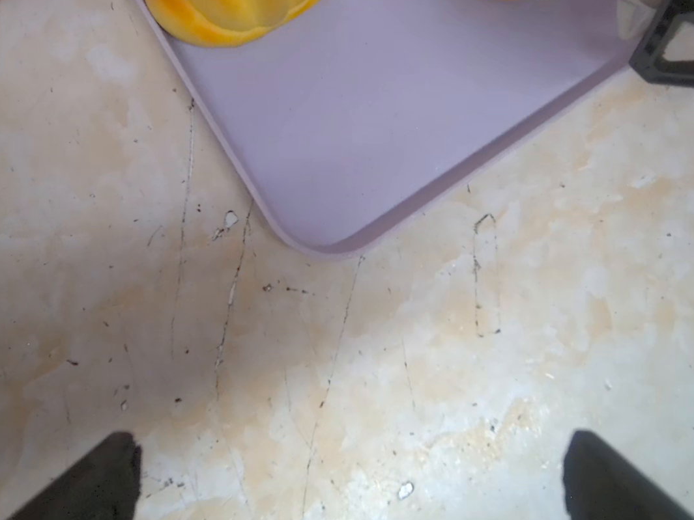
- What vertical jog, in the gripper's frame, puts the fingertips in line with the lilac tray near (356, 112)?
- 0.028 m up
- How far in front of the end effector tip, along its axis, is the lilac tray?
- ~0.160 m
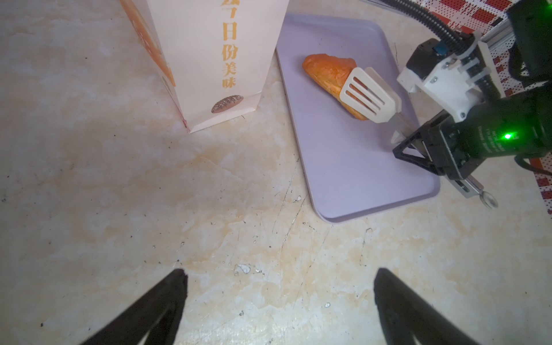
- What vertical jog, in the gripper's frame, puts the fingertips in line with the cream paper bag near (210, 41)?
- 0.105 m up
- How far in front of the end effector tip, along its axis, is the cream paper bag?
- ~0.135 m
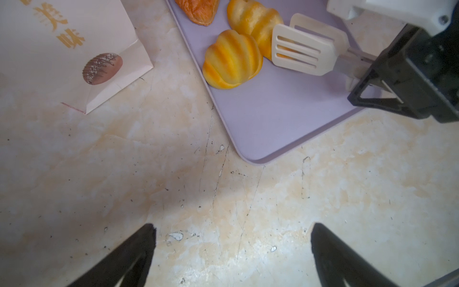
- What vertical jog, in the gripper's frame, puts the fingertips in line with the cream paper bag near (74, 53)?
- 0.089 m up
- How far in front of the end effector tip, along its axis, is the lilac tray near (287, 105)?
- ~0.186 m
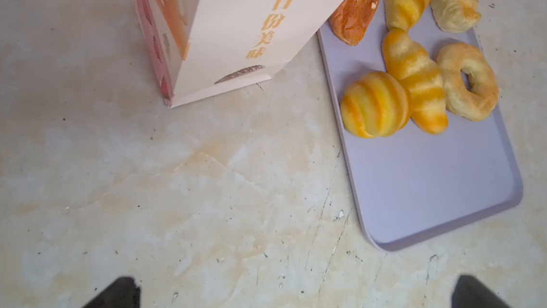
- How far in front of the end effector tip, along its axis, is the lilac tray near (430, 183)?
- ~0.250 m
